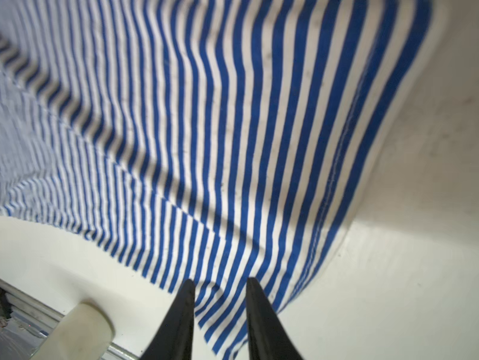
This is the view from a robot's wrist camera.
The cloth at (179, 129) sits 88 millimeters from the gripper's fingertips.
